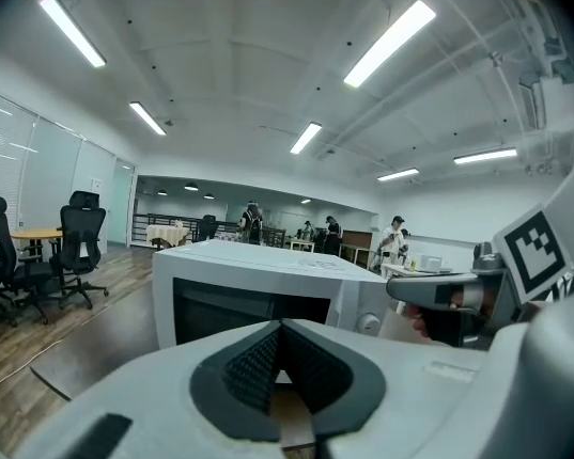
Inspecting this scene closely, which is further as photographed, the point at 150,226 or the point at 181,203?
the point at 181,203

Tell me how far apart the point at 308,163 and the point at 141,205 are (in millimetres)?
5724

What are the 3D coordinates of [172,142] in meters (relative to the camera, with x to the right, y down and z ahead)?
(-3.137, -2.534, 3.674)

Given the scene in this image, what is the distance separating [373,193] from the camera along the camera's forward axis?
5695 mm

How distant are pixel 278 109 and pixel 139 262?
4454mm

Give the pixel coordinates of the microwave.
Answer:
[260, 293]

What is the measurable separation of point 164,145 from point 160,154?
0.861ft

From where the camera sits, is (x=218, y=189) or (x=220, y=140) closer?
(x=220, y=140)

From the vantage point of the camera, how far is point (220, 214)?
5.409 metres

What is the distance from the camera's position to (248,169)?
14.541 ft

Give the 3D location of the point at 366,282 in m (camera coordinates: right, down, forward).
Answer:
(0.138, 0.089, 0.258)

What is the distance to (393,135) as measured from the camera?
305.5 centimetres

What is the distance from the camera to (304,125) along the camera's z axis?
141.20 inches

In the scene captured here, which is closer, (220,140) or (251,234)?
(251,234)

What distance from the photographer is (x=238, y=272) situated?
0.799 ft

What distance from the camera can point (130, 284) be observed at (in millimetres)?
1689

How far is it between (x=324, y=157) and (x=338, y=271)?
16.715 ft

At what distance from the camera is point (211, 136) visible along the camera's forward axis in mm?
3964
